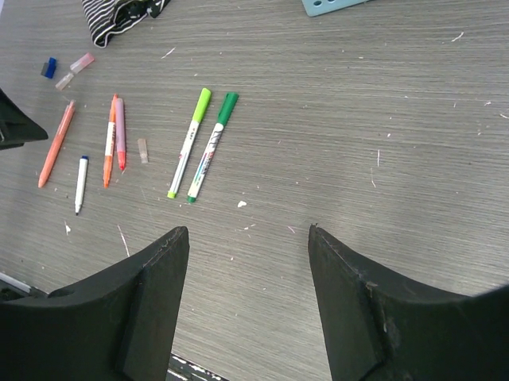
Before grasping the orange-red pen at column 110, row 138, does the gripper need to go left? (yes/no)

Yes

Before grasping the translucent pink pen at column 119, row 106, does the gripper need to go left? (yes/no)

Yes

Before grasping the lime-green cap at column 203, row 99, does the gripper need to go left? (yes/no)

Yes

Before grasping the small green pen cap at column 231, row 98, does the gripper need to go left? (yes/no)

Yes

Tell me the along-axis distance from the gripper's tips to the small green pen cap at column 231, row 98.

Roughly 24.2 centimetres

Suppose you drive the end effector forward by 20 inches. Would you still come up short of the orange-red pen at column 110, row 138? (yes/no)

No

